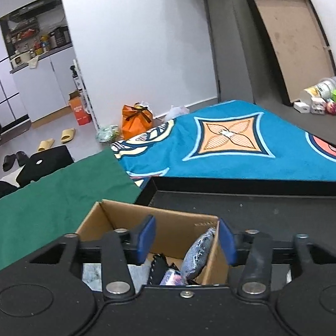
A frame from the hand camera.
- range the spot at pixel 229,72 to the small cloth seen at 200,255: 148 cm
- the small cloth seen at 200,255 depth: 20 cm
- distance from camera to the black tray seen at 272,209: 32 cm
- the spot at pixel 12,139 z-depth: 233 cm
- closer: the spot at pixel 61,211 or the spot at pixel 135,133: the spot at pixel 61,211
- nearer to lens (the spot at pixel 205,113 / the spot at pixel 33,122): the spot at pixel 205,113
